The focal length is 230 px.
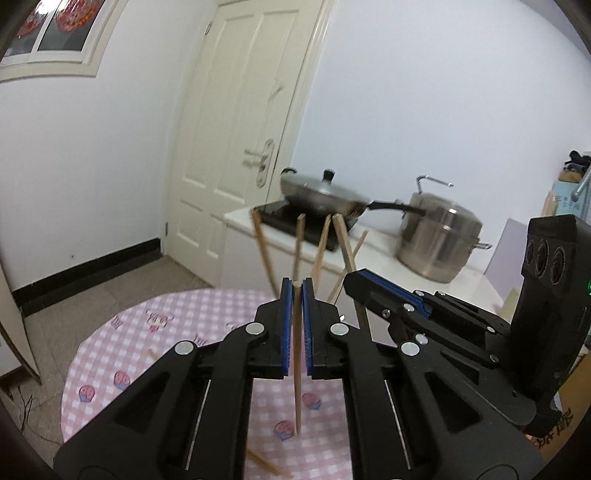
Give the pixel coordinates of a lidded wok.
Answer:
(321,192)

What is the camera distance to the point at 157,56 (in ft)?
3.07

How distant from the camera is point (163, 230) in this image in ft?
5.11

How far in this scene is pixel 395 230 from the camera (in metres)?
0.94

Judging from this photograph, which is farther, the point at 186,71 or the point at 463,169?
the point at 186,71

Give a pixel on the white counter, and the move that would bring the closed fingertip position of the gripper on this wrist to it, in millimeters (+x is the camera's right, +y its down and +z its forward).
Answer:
(376, 251), offset (261, 41, 592)

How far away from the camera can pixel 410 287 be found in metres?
0.54

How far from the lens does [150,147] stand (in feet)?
4.10

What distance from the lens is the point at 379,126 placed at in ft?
2.85

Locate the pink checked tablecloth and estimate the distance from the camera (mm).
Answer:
[147,332], 286 mm

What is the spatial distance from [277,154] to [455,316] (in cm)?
106.4

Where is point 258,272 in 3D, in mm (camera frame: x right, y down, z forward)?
(-114, 127, 652)

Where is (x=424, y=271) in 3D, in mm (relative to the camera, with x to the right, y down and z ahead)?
(385, 132, 613)

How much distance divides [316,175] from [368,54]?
2.149 feet

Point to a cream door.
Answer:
(236,122)

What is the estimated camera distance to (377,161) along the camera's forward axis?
0.91 meters

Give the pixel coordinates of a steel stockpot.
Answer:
(439, 240)

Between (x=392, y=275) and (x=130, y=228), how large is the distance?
1.63 meters

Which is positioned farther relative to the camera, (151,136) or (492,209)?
(151,136)

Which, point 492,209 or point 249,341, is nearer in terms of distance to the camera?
point 249,341

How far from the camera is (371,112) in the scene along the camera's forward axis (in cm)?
86.8

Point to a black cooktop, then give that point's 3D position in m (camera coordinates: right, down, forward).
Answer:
(291, 221), at (-0.017, -0.021, 0.664)

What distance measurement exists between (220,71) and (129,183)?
36.46 inches
